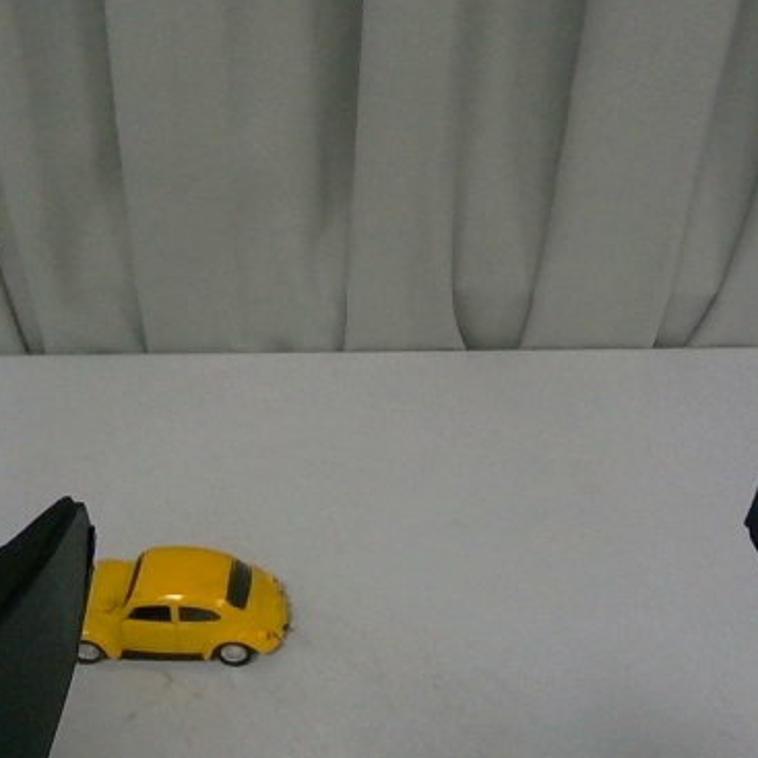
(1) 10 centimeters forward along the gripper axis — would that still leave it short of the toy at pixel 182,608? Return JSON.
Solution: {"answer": true}
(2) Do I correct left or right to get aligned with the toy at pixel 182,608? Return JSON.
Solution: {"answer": "left"}
